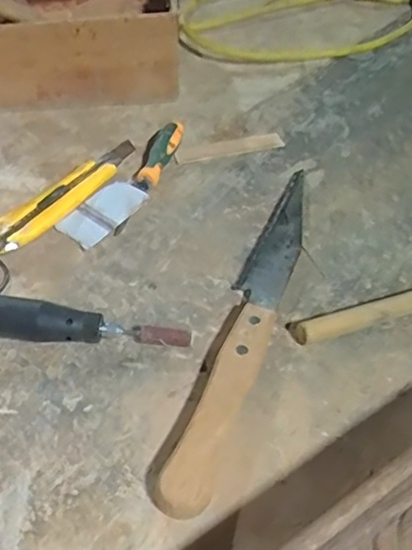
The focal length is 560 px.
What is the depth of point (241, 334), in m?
0.363
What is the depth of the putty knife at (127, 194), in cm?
46.1
